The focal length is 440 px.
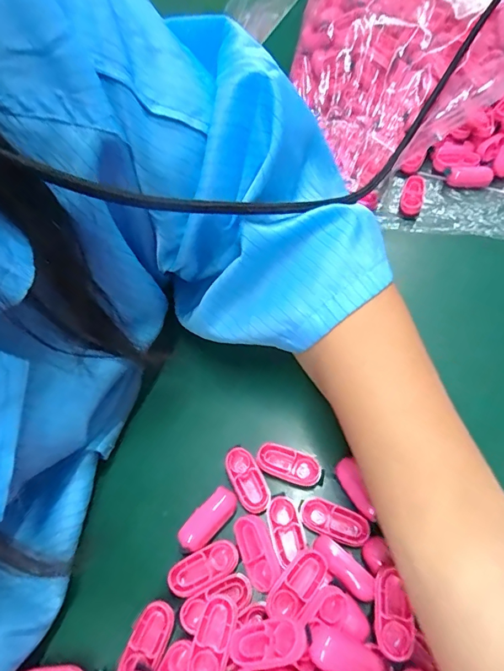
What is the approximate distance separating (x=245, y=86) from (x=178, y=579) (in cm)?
22.8

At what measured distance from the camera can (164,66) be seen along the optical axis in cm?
19.1

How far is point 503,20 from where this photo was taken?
0.339 metres

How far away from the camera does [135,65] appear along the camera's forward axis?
181 millimetres

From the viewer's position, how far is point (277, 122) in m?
0.194

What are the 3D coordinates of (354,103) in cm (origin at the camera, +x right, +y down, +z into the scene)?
(8.3, -18.9, 35.8)

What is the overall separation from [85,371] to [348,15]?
359mm

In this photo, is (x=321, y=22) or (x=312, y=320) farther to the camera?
(x=321, y=22)

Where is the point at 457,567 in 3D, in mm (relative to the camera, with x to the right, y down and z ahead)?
(69, 78, 147)

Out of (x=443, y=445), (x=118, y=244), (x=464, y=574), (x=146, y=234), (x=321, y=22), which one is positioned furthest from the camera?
(x=321, y=22)

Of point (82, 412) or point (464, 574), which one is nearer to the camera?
point (464, 574)

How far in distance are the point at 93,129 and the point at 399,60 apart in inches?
11.78

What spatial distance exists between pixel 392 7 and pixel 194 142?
27.6 centimetres

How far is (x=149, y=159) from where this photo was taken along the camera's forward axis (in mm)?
188

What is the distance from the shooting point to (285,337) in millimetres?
218

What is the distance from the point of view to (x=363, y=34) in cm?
35.4

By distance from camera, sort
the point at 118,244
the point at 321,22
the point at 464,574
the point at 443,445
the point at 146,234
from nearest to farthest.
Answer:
the point at 464,574 → the point at 443,445 → the point at 118,244 → the point at 146,234 → the point at 321,22

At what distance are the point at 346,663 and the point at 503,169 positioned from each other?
0.346 metres

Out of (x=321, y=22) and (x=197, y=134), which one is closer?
(x=197, y=134)

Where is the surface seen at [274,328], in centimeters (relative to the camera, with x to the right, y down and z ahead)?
(1.1, -0.4, 21.8)

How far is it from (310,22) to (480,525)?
0.419 m

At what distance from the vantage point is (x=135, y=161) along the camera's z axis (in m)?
0.186

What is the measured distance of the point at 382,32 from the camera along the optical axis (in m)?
0.355
